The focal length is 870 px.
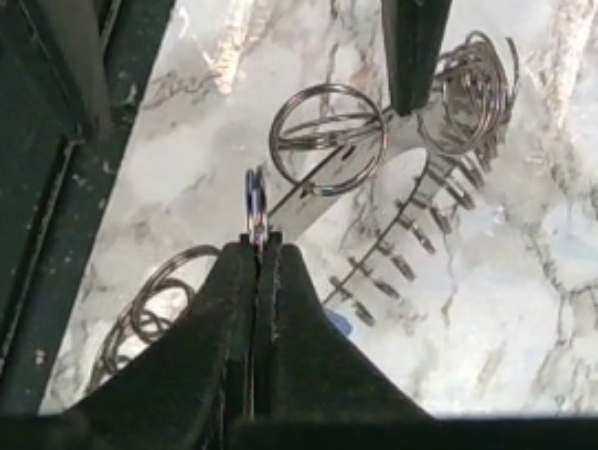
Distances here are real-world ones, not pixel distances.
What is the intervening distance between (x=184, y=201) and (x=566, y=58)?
6.98 inches

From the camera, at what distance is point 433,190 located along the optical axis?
0.374m

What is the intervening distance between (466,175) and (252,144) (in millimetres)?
94

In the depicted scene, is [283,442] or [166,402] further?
[166,402]

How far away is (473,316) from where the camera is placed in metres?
0.374

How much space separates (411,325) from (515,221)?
0.063 metres

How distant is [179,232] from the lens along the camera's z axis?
38.9 centimetres

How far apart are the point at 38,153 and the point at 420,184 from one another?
0.574 feet

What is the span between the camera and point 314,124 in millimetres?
380

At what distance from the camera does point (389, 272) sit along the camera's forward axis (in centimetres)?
37.8

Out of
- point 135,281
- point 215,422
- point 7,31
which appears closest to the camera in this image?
point 215,422

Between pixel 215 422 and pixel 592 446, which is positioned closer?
pixel 592 446

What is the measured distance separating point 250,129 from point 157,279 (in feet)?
0.258

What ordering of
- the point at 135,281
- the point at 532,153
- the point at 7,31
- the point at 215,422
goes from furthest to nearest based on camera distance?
the point at 135,281
the point at 532,153
the point at 7,31
the point at 215,422

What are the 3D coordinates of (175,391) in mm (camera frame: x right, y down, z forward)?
(-12, 16, 87)

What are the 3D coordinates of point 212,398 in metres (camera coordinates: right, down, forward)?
(-0.008, 0.017, 0.085)

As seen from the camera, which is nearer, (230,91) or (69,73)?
(69,73)

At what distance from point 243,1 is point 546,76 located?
0.136 metres

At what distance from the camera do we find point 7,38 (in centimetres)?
11.5

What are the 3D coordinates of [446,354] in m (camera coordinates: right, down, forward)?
(0.063, 0.054, 0.376)

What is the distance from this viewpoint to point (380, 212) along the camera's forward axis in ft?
1.238

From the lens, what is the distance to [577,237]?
367 mm

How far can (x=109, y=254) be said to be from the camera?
0.393m
